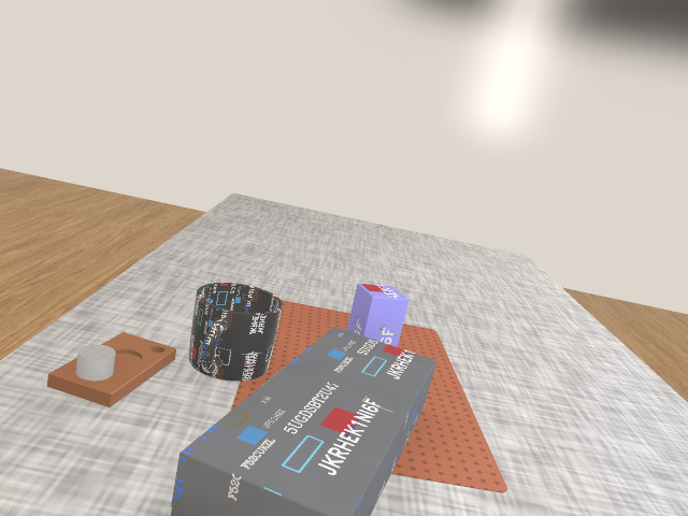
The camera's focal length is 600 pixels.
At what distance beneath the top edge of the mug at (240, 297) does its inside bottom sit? 0.061 m
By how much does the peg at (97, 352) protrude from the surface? 0.017 m
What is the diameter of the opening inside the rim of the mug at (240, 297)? 0.069 m
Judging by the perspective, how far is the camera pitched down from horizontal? 15°
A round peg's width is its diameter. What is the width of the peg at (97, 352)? 0.027 m
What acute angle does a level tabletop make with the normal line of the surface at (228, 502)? 0°
